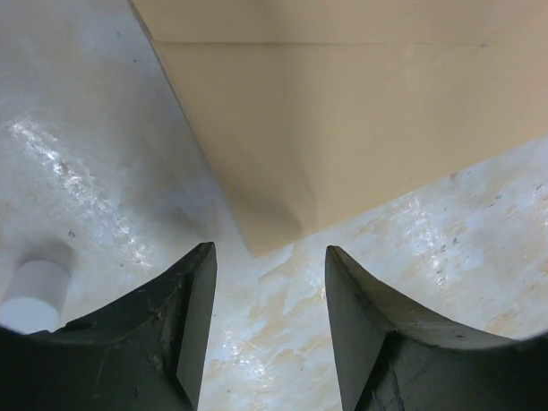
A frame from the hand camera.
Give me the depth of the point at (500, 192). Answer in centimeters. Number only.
18.3
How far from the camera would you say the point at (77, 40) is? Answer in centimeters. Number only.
11.2
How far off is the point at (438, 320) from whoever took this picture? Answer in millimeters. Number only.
81
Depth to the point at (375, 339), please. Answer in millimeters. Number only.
76
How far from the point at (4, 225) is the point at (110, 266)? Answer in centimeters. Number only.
3.9
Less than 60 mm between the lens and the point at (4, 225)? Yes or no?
No
